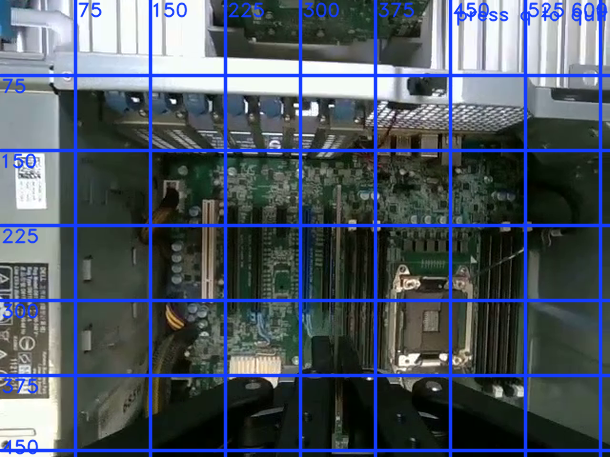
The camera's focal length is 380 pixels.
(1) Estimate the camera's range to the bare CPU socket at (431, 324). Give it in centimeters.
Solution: 34
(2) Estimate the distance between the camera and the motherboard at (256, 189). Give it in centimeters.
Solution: 33
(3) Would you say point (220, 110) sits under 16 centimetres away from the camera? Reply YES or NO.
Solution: NO.
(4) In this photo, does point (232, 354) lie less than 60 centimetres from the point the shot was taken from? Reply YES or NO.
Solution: YES.
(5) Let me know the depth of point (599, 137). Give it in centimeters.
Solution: 22
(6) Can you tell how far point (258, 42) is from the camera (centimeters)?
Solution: 33
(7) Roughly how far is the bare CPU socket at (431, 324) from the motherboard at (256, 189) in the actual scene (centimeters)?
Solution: 20
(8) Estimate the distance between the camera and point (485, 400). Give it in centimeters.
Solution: 9
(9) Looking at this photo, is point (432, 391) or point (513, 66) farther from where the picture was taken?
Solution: point (513, 66)
